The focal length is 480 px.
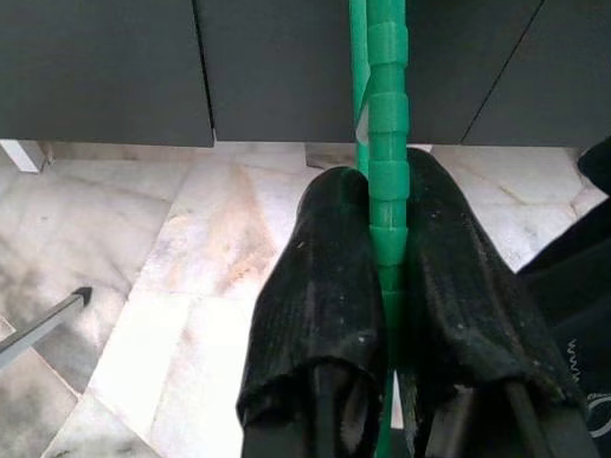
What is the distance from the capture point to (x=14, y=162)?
3.114 feet

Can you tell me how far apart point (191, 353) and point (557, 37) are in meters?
0.70

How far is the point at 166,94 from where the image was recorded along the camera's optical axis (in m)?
0.61

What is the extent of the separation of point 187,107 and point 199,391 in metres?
0.45

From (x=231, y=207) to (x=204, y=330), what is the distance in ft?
0.80

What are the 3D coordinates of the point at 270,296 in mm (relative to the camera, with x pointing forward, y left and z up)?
(63, 5, -9)

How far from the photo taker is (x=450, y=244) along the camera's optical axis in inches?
2.53

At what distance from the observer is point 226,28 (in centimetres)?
52.9

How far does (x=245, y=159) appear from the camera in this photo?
989mm

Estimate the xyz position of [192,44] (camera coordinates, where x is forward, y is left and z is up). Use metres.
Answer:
(0.541, 0.130, 0.213)

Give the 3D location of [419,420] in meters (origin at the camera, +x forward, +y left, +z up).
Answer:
(0.065, -0.015, -0.026)

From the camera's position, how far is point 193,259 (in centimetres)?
88.4

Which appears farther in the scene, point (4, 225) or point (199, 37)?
point (4, 225)

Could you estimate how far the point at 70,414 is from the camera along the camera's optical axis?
75.7cm

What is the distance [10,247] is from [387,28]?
0.98m

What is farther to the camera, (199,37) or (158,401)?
(158,401)

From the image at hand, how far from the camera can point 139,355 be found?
2.631ft

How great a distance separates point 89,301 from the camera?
841 mm

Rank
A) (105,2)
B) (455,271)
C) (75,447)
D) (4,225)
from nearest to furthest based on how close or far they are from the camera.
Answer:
(455,271)
(105,2)
(75,447)
(4,225)

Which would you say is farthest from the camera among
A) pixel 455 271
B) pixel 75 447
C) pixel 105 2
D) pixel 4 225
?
pixel 4 225

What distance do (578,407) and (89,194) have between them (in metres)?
0.99

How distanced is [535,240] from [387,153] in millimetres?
953

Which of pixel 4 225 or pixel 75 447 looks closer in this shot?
pixel 75 447
